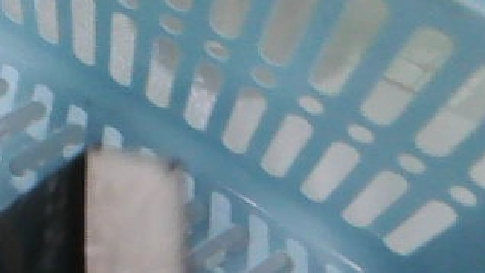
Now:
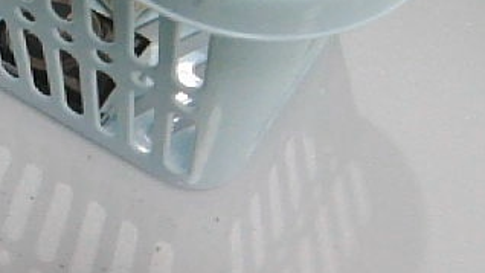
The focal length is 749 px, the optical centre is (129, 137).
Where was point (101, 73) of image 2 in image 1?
out of view
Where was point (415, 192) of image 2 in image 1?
out of view
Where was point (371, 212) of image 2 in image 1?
out of view
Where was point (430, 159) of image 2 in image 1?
out of view
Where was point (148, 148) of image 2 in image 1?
out of view
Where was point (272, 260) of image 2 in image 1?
out of view
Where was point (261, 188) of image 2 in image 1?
out of view
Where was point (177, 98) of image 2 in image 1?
out of view
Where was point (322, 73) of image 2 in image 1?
out of view
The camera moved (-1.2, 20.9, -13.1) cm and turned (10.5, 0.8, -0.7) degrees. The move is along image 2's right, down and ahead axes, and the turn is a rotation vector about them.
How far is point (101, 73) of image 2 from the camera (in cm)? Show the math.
In image 1: out of view, so can't triangulate
Depth by eye ≈ 32.9 cm
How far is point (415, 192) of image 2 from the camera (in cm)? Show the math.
In image 1: out of view, so can't triangulate
Depth by eye ≈ 38.4 cm
